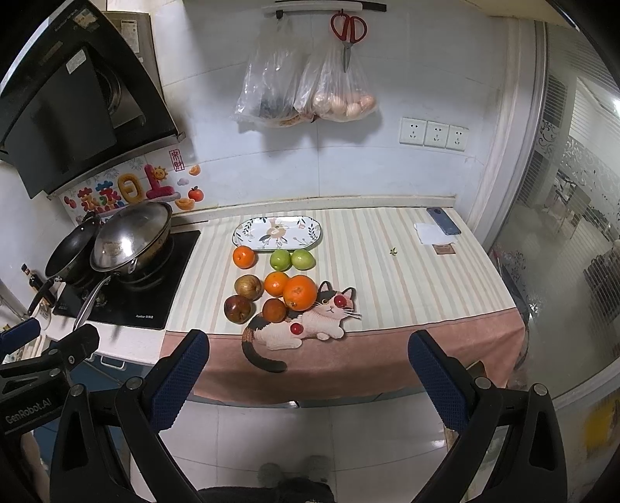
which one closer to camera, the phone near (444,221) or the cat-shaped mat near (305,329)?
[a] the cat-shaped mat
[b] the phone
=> [a]
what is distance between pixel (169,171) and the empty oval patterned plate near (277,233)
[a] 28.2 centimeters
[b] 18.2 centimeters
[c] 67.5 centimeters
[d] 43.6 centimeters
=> [d]
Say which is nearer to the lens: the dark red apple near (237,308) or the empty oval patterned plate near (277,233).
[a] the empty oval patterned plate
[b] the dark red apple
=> [b]
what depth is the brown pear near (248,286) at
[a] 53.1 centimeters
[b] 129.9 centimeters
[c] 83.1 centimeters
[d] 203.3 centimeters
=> [a]
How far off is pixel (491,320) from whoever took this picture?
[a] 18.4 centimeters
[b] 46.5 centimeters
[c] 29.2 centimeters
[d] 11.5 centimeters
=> [b]
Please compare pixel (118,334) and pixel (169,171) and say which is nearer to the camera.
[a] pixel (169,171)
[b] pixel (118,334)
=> [b]
